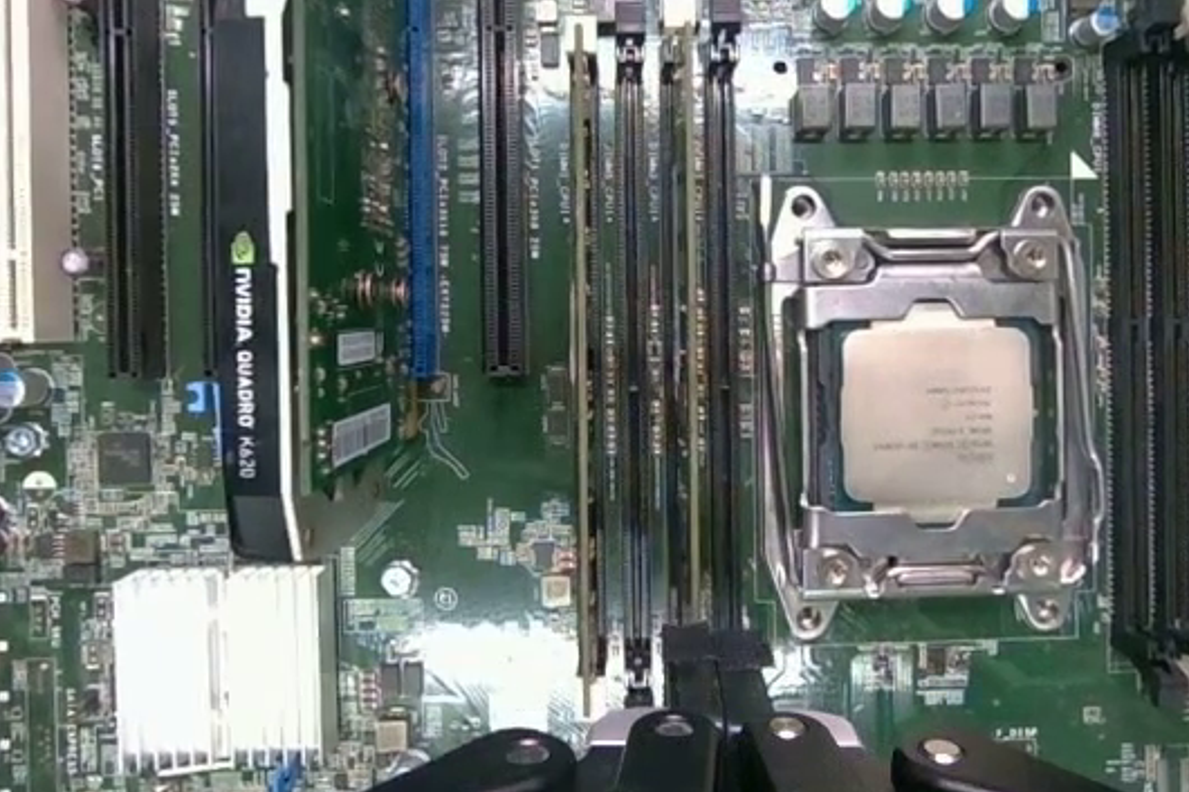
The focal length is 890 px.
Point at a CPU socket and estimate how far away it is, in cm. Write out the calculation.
Pixel: (934, 409)
Opposite edges: (929, 227), (929, 595)
Apparent span = 595 - 227 = 368 px
Physical span ≈ 8.3 cm
Distance = focal length · physical span / apparent span = 890 · 8.3 / 368 = 20.1 cm
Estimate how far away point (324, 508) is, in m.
0.146
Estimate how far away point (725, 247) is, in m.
0.202
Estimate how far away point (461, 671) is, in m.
0.201
